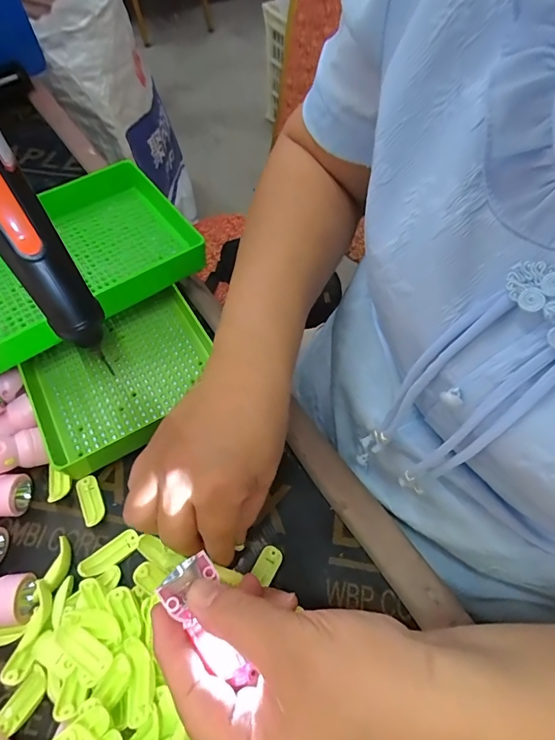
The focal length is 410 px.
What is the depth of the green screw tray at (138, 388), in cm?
35.2
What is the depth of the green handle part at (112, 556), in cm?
29.1
